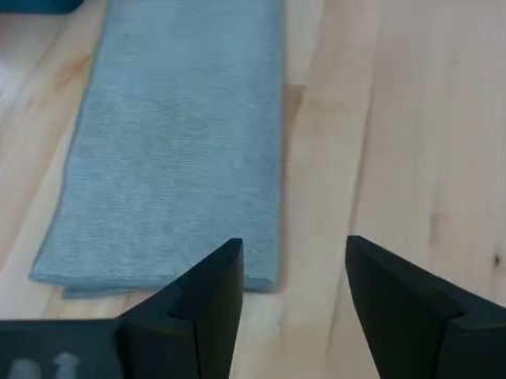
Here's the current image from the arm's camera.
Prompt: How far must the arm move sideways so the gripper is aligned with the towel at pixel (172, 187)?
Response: Left 6.9 cm

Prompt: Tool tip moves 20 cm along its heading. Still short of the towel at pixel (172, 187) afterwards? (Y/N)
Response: N

